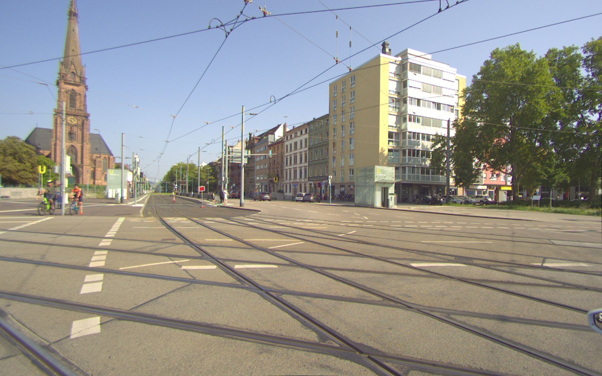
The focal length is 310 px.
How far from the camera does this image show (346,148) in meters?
56.5

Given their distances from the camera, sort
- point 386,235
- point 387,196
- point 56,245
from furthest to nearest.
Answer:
point 387,196 > point 386,235 > point 56,245

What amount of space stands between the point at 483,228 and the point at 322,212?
379 inches

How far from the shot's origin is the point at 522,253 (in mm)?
7557

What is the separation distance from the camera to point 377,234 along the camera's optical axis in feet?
34.8

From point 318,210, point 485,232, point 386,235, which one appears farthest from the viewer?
point 318,210

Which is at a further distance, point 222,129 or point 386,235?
point 222,129

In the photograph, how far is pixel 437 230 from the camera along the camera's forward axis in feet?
38.9

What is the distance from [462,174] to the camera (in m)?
37.4

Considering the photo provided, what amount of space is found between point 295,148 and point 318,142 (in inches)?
453

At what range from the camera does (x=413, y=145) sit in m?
50.5

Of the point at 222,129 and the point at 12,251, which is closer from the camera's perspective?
the point at 12,251

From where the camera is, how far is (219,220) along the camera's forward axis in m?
15.0

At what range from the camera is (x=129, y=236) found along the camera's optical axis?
9.33 m

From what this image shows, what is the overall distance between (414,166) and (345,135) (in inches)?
533

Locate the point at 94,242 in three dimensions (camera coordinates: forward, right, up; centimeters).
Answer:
(826, -557, -133)

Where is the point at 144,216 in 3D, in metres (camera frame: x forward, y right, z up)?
(16.11, -8.30, -1.31)

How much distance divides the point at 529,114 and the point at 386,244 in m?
35.7

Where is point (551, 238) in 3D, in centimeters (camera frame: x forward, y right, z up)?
(1007, 808, -153)

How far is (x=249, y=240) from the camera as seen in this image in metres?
8.99

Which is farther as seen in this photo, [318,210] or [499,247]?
[318,210]

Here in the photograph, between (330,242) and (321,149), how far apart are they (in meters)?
57.0

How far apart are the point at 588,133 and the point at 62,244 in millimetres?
53562
